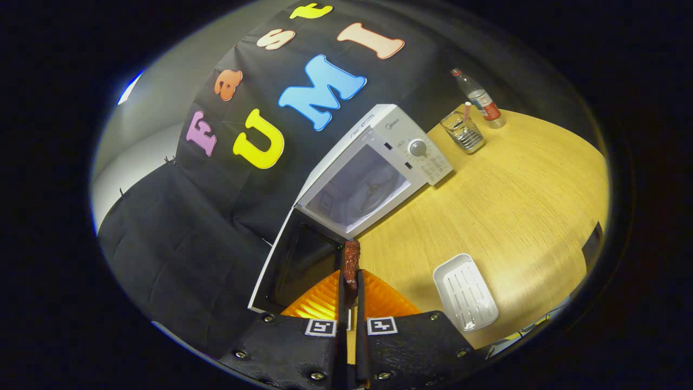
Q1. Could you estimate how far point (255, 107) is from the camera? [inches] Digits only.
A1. 26.4

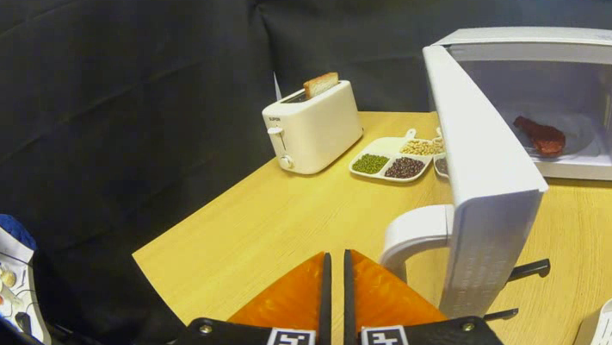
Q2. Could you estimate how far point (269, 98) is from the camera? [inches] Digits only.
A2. 40.7

